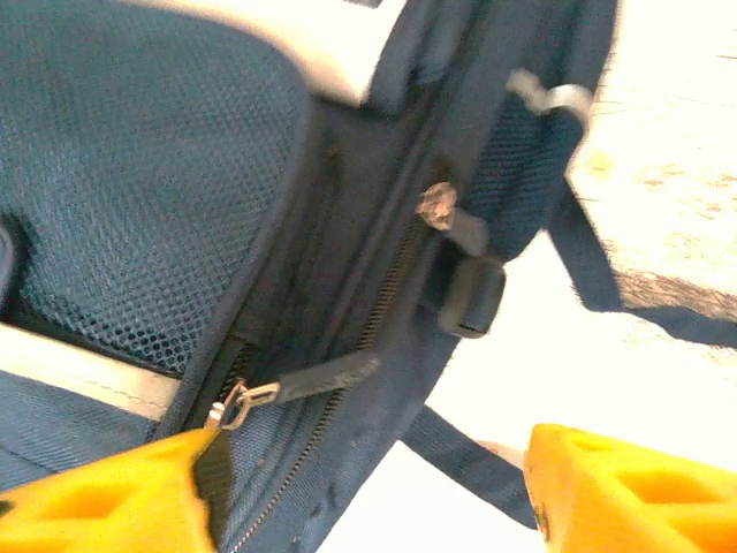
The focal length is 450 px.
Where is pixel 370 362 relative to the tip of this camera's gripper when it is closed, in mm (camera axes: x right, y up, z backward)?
(-2, 10, -39)

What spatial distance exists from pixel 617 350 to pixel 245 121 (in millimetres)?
234

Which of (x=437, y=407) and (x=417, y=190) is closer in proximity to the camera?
(x=417, y=190)

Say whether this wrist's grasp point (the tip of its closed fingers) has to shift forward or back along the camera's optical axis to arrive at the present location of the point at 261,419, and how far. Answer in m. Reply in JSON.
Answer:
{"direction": "forward", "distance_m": 0.029}

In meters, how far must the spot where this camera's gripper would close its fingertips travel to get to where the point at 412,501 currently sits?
0.176

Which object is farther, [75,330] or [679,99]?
[679,99]

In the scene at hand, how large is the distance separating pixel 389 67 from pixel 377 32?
0.012 m

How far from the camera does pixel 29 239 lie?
4.10 inches

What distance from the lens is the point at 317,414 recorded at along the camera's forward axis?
0.132 m

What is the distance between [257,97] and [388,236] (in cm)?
5.6

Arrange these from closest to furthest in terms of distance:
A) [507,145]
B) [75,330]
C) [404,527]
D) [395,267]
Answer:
[75,330] < [395,267] < [507,145] < [404,527]

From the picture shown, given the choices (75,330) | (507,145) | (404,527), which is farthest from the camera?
(404,527)

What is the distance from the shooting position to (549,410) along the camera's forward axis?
0.249 metres

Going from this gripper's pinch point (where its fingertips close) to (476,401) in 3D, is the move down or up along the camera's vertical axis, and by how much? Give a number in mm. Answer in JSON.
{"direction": "down", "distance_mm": 34}

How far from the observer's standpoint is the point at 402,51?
14.6 cm

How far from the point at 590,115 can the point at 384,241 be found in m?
0.118

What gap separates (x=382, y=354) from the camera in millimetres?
143

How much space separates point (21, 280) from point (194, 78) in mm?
65

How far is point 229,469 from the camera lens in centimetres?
9.7

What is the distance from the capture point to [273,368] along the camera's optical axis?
4.86 inches

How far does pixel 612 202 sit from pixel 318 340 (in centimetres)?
21.1

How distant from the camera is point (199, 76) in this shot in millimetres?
119

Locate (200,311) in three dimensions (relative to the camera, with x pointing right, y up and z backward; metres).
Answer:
(-0.040, -0.008, -0.104)

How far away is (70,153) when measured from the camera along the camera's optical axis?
4.29 inches

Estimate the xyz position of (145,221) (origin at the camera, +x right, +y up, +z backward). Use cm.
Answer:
(-5.4, 1.3, -10.6)

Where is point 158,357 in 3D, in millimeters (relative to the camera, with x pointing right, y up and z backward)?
(-48, -18, -101)

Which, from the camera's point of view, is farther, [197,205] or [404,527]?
[404,527]
